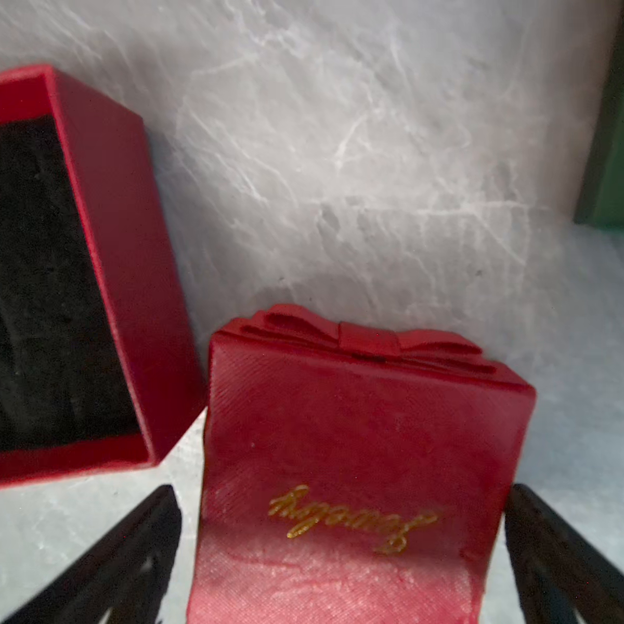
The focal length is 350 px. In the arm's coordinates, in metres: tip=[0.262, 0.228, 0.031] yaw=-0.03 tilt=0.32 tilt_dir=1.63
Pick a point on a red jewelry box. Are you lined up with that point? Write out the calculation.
Red jewelry box: pixel (367, 427)
Going straight down, the gripper lands at: (342, 503)
Offset right in the image ≈ 0.006 m
Offset up in the image ≈ 0.023 m
Image right, in the arm's axes = (cos(yaw), sin(yaw)) = (cos(-0.03), sin(-0.03)) = (1.000, -0.030)
Image up, in the arm's axes = (-sin(yaw), cos(yaw)) = (0.030, 1.000)
Move = offset right × image right + offset up × image up = 0.006 × (1.000, -0.030) + 0.023 × (0.030, 1.000) = (0.007, 0.023) m
Goal = tip + move = (0.262, 0.228) + (0.007, 0.023) = (0.269, 0.251) m
Length of the move = √(0.007² + 0.023²) = 0.024 m
Lined up (within 0.02 m)? 0.024 ≥ 0.02, so no
